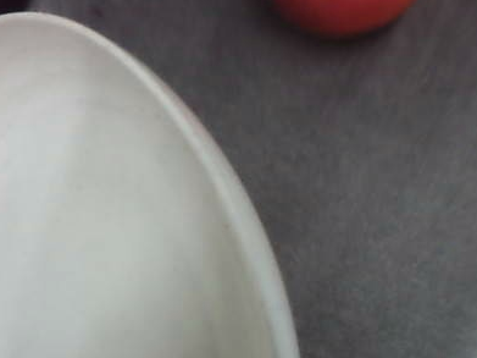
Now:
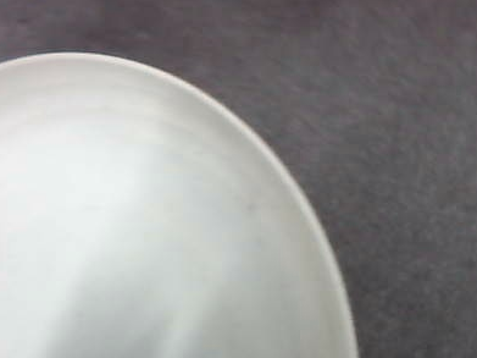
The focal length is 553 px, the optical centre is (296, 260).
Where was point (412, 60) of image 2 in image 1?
[420, 114]
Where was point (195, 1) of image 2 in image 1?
[265, 80]
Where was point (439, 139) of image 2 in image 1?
[442, 165]
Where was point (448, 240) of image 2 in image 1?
[453, 228]
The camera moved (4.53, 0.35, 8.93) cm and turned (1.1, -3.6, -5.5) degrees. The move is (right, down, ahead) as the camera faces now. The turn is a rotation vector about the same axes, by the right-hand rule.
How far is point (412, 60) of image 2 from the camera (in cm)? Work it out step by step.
In image 1: (420, 114)
Lens distortion: small
Without the rotation = (420, 114) rotated by (-1.1, 3.6, 5.5) degrees = (470, 137)
Disparity in y = 137 - 60 = 77 px
Pixels from centre = 137 - 260 = -123 px
Depth = (focal length · move down - pixels from centre · move ahead) / disparity = (553 · 0.35 - (-123) · 8.93) / 77 = (193.55 - (-1098.39)) / 77 = 1291.94 / 77 = 16.8 cm
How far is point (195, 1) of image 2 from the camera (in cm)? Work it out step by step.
In image 1: (265, 80)
Lens distortion: small
Without the rotation = (265, 80) rotated by (-1.1, 3.6, 5.5) degrees = (317, 91)
Disparity in x = 317 - 195 = 122 px
Pixels from centre = 317 - 296 = 21 px
Depth = (focal length · move right - pixels from centre · move ahead) / disparity = (553 · 4.53 - 21 · 8.93) / 122 = (2505.09 - 187.53) / 122 = 2317.56 / 122 = 19.0 cm
